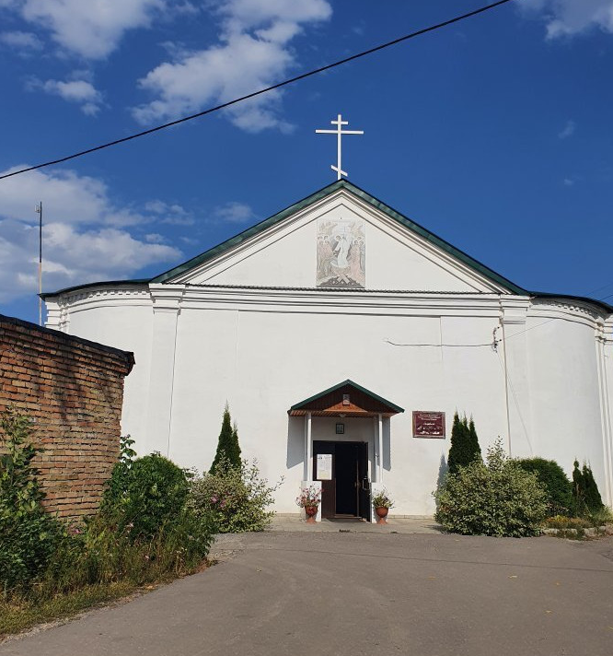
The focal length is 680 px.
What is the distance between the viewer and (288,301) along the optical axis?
21.0m

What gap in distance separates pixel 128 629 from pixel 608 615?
17.5 ft

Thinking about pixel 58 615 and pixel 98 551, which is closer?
pixel 58 615

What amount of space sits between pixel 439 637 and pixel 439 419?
559 inches

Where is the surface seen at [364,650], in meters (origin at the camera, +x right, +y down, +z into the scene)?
(0.50, 2.79, 5.84)

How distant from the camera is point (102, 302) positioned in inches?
838

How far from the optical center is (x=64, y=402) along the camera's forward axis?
30.0 ft

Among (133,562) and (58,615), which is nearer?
(58,615)

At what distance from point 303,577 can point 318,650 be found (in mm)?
4053

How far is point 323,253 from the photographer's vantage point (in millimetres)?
21414

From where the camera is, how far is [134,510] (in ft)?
32.4

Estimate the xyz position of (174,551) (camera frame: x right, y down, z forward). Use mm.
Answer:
(-1894, 3202, 9684)

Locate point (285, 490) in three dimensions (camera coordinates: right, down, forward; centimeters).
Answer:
(-60, 474, 1973)

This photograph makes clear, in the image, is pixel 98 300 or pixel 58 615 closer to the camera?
pixel 58 615

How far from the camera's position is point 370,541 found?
47.1ft

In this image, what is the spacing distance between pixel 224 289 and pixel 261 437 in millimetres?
4672

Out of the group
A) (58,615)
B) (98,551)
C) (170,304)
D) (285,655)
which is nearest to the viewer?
(285,655)

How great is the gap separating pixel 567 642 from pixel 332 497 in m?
13.8

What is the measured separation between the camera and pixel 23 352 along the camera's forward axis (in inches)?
330

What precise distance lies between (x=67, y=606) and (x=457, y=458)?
47.0 ft

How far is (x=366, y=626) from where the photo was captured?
679 cm

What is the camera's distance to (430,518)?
19738 millimetres

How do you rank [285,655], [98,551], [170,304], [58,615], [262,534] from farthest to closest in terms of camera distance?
[170,304], [262,534], [98,551], [58,615], [285,655]
